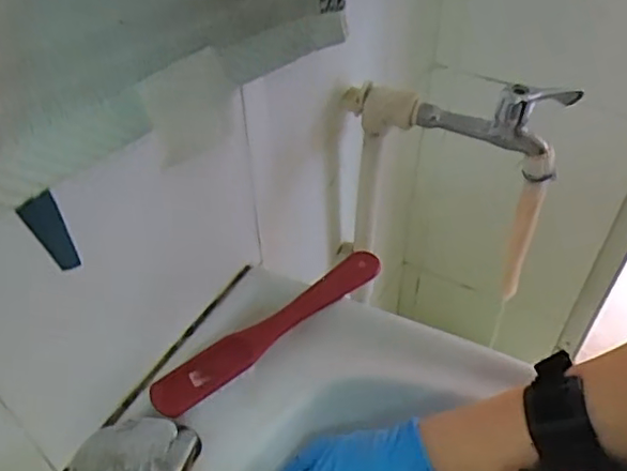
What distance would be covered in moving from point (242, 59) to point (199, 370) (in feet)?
1.12

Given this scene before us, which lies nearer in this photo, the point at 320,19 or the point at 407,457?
the point at 320,19

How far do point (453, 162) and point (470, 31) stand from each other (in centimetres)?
19.1

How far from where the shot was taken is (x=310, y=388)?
0.51 metres

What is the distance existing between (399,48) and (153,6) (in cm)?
77.3

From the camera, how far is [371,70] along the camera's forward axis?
933mm

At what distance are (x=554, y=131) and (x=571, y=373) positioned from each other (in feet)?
1.46

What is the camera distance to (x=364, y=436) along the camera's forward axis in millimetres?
442

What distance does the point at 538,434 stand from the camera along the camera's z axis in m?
0.37

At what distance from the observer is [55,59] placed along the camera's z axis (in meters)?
0.17

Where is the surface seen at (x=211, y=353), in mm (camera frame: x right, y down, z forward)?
(-81, 94, 511)

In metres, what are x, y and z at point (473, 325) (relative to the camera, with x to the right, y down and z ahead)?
(0.273, 0.154, 1.094)

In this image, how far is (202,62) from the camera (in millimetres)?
201

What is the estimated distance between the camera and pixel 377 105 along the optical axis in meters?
0.59

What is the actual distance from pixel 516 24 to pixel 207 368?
72.5 centimetres

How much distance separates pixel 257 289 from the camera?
0.56 m

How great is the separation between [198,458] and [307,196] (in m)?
0.31

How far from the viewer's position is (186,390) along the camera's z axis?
49.2 cm

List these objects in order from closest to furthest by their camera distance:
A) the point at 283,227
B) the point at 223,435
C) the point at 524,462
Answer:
the point at 524,462
the point at 223,435
the point at 283,227

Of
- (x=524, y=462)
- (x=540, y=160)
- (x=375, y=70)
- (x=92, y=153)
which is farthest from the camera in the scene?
(x=375, y=70)

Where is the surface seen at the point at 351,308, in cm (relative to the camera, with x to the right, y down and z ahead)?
(3.2, 6.2, 54.1)

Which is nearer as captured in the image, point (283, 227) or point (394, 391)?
point (394, 391)

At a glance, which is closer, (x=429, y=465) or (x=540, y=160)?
(x=429, y=465)
